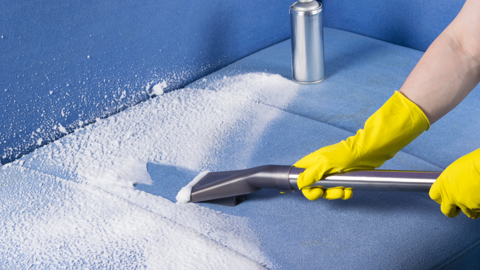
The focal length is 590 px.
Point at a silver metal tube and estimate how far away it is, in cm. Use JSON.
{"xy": [374, 181], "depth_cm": 109.2}
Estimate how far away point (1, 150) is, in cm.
134.6
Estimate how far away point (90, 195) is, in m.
1.230
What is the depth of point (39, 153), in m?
1.384
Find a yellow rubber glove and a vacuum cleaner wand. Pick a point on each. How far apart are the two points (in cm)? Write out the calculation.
Yellow rubber glove: at (364, 146), depth ≈ 114.0 cm
Vacuum cleaner wand: at (288, 181), depth ≈ 112.9 cm
Offset in the image plane ≈ 16.2 cm
Depth offset = 114.0 - 112.9 = 1.1 cm
Total distance = √(offset in the image plane² + depth offset²) = √(16.2² + 1.1²) = 16.2 cm
